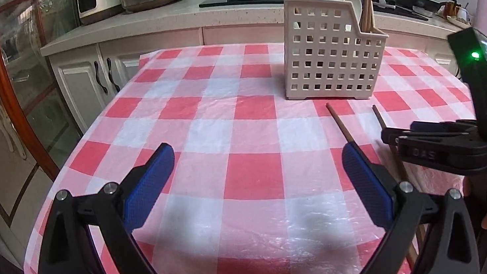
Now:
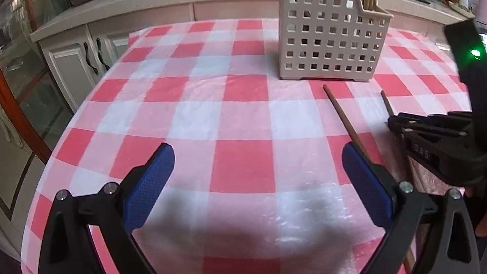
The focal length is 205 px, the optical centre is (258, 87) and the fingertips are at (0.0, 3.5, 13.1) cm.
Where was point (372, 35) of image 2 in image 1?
[370, 55]
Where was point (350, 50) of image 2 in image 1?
[350, 70]
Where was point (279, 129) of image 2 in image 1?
[286, 143]
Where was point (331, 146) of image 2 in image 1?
[334, 157]
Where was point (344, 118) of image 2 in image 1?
[345, 132]
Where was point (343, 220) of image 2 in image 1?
[347, 222]
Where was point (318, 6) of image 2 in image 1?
[320, 31]
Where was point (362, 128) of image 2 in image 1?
[363, 140]
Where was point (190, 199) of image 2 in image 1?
[203, 206]
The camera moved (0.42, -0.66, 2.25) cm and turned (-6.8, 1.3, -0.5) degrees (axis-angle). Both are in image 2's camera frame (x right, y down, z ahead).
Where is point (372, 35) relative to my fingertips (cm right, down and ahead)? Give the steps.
Same point in image 1: (370, 55)
Lens distortion: too large to triangulate
Depth ~ 22.7 cm
Right of the camera ~ 14.6 cm
Down from the camera ~ -6.7 cm
From the fingertips = (right, down, depth) - fingertips = (14.6, -6.7, 22.7) - (0.0, 3.5, 13.1) = (14.6, -10.2, 9.6) cm
If I closed now, would that point be between the fingertips? no
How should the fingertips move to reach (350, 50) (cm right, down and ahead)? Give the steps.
Same point in image 1: (350, 70)
Lens distortion: small
With the camera's turn undone = (350, 70) rotated by (6.8, -1.3, 0.5) degrees = (346, 46)
Parallax in x = 346 - 350 = -4 px, too small to triangulate
Depth ~ 24.3 cm
Right of the camera ~ 11.9 cm
Down from the camera ~ -4.8 cm
From the fingertips = (right, down, depth) - fingertips = (11.9, -4.8, 24.3) - (0.0, 3.5, 13.1) = (11.9, -8.3, 11.2) cm
If I closed now, would that point be between the fingertips? no
